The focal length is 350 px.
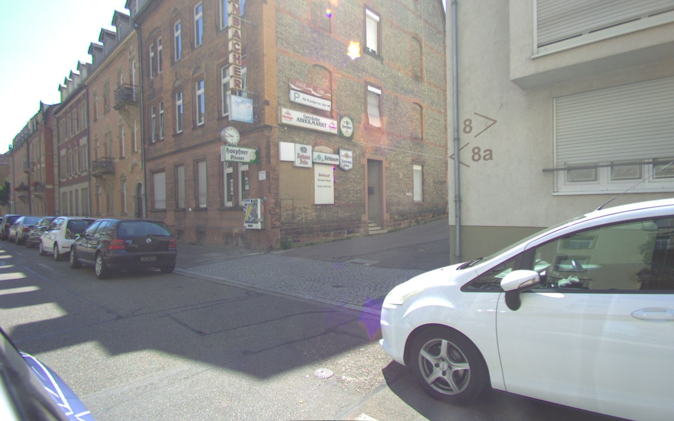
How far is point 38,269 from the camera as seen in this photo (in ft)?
31.8

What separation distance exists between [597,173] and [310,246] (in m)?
9.37

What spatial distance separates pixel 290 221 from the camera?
1272cm

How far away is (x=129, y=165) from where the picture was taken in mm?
21169

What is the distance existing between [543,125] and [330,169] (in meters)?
8.87

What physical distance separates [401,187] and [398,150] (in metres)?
1.85

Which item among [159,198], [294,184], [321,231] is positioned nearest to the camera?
[294,184]

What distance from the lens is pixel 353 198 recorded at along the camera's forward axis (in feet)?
50.2

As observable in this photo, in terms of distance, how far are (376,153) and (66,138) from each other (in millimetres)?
32178

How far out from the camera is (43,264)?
10.8 meters

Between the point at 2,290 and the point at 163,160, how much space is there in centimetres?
1197

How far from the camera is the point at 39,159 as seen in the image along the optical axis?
42.5 meters

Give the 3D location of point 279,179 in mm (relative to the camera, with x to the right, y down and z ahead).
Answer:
(-1855, -1027, 12376)

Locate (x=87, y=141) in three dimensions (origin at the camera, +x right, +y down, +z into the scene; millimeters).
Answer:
(-19350, -5237, 27795)

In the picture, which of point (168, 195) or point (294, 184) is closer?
point (294, 184)

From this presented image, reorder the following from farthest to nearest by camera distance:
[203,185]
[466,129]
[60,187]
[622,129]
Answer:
[60,187]
[203,185]
[466,129]
[622,129]

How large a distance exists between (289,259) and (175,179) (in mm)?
9437

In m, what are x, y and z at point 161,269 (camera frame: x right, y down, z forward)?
(-4.51, 1.56, 9.27)

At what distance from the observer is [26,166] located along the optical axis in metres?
45.5

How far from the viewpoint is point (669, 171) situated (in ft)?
17.5

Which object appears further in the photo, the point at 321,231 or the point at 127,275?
the point at 321,231

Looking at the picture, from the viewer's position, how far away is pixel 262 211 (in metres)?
12.1

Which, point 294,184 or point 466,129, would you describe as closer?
point 466,129
